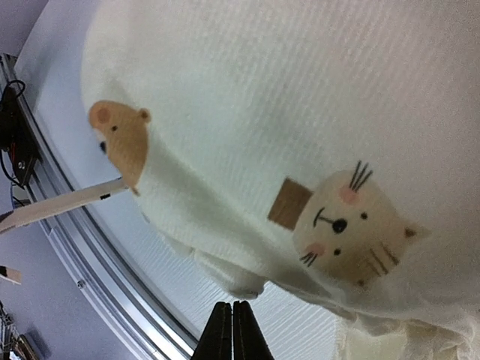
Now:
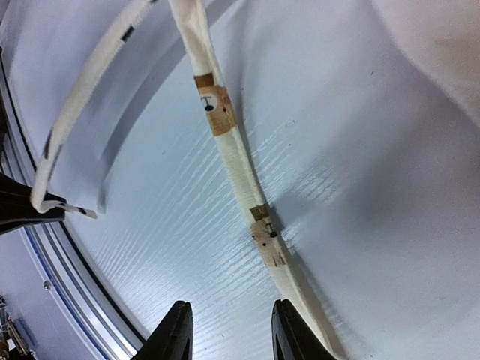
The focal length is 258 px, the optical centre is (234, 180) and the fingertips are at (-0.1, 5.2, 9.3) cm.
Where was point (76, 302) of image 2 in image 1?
[112, 294]
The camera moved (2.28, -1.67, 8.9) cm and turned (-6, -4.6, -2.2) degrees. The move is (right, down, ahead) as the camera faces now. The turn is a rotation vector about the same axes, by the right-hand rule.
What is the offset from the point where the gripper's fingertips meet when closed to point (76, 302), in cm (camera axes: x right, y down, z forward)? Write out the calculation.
In image 1: (112, 294)
Lens distortion: too large to triangulate
Estimated depth ≈ 19.5 cm
Right of the camera ≈ -15.1 cm
Down from the camera ≈ 11.6 cm
Offset = (right, down, depth) - fingertips = (-15.1, 11.6, 19.5) - (-0.1, 5.2, 9.3) = (-15.0, 6.4, 10.2) cm
Between the fingers? no
